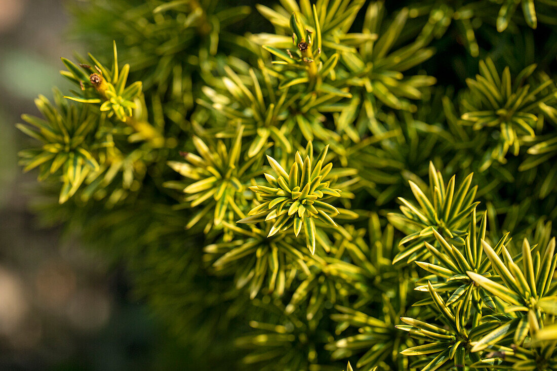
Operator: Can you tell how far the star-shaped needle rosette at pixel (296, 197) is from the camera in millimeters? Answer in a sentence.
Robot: It's 164 mm away.
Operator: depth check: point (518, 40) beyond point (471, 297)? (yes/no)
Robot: Yes.
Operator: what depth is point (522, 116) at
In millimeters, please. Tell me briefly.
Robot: Around 198 mm.
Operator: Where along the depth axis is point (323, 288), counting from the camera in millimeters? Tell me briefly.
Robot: Around 205 mm.
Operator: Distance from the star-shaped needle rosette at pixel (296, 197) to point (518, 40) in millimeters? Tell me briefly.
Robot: roughly 145 mm
